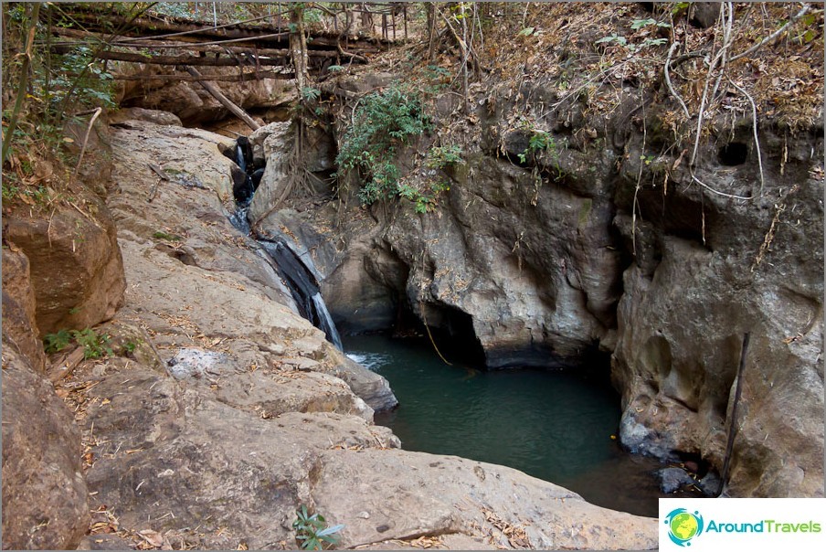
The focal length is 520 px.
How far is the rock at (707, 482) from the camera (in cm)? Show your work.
Edges: (710, 471), (710, 497)
True span ~ 27.4 cm
Span in pixels = 497 - 471 = 26 px
Distance = focal length * true span / span in pixels = 520 * 27.4 / 26 = 548.0 cm
